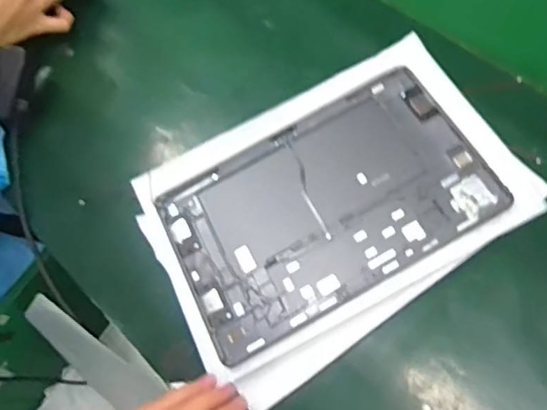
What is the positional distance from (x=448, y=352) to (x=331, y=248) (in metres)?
0.118

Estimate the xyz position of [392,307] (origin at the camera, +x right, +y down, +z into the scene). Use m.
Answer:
(0.090, 0.078, 0.403)

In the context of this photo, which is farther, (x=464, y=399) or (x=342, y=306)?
(x=342, y=306)

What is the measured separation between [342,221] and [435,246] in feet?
0.252

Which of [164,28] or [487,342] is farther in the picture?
[164,28]

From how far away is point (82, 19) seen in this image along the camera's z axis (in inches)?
24.48

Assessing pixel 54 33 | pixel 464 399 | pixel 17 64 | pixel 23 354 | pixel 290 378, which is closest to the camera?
pixel 464 399

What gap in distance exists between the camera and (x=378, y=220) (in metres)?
0.429

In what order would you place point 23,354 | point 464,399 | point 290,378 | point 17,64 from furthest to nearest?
point 23,354, point 17,64, point 290,378, point 464,399

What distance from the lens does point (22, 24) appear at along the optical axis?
572mm

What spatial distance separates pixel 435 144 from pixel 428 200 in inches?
2.07

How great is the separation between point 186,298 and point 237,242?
2.38 inches

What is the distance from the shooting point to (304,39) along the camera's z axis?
555mm

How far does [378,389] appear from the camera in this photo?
1.269 ft

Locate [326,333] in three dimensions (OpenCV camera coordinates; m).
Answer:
(0.040, 0.097, 0.407)

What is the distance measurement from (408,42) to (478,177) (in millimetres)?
147

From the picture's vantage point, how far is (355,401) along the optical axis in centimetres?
38.9

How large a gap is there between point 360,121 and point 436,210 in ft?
0.356

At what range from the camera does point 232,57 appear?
0.562 metres

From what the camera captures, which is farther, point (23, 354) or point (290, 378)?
point (23, 354)

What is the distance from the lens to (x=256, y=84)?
546 mm

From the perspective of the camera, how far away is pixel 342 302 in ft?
1.340

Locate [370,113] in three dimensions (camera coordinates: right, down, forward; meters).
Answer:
(0.086, -0.081, 0.474)
